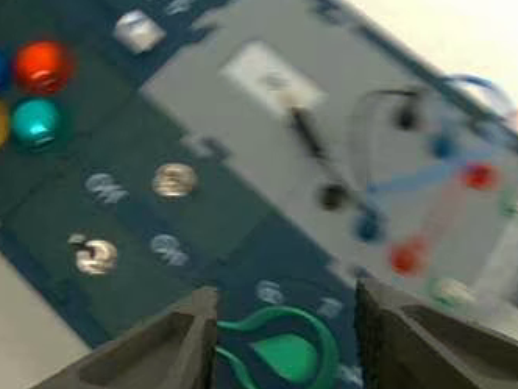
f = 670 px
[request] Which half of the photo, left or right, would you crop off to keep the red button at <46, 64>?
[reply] right
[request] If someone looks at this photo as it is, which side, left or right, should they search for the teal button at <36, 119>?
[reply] left
